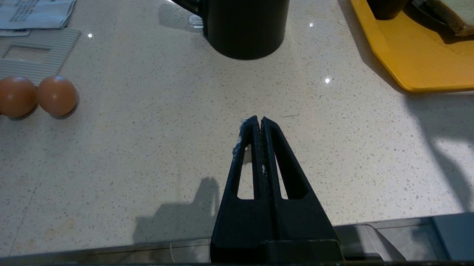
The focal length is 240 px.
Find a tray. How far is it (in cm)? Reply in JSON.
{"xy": [425, 55], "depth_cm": 38.9}
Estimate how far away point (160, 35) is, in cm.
40.8
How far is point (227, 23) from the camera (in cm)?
33.3
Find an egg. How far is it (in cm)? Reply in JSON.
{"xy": [17, 86], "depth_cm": 32.1}
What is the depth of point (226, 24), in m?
0.336
